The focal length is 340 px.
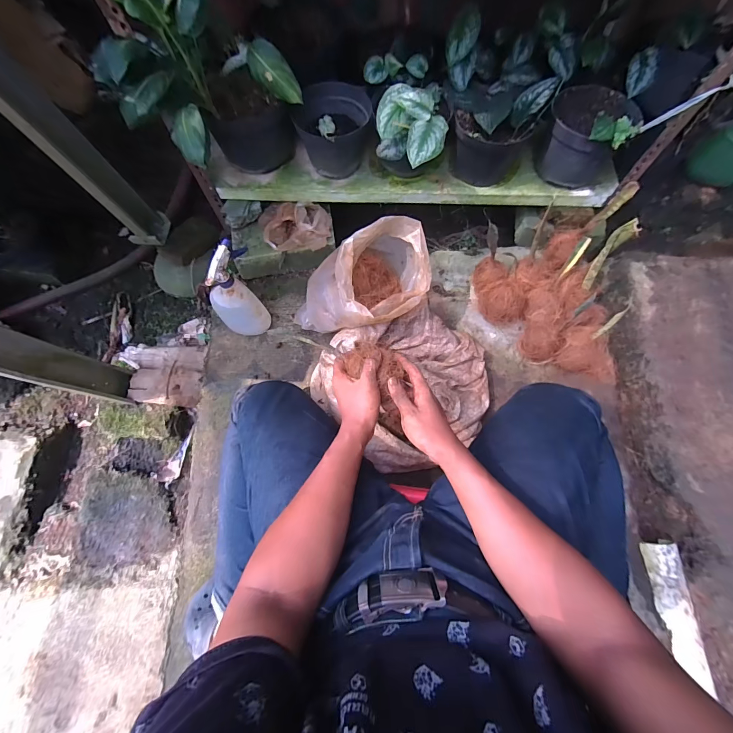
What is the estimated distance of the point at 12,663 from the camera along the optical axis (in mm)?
659

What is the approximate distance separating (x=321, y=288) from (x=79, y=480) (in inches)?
29.37

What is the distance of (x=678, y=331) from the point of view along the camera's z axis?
870 millimetres

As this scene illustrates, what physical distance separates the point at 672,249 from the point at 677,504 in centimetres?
82.9

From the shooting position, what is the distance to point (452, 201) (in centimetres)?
81.7

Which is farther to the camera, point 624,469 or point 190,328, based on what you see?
point 190,328

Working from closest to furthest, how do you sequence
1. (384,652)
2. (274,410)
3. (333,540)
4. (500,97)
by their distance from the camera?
(384,652), (333,540), (274,410), (500,97)

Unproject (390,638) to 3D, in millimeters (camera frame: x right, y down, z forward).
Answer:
(23, 252, 315)

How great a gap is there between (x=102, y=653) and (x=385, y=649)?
72.4 cm

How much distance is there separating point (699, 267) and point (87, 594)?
5.411 ft

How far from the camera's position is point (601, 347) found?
29.81 inches

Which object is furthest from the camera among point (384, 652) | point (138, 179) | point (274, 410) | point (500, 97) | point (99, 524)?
point (138, 179)

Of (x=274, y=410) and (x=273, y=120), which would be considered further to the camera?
(x=273, y=120)

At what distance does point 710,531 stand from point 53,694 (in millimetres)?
1371

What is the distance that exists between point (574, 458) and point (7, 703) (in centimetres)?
110.9

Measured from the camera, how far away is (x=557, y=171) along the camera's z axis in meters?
0.764

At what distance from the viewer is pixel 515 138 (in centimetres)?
71.0

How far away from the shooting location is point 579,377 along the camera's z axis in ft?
2.641

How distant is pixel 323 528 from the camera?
399mm

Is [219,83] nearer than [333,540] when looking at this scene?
No

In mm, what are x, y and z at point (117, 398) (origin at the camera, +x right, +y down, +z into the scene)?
(-583, 74, 797)

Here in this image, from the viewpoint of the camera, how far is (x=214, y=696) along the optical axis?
231mm

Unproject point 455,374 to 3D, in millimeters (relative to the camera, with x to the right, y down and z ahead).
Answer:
(195, 18, 749)
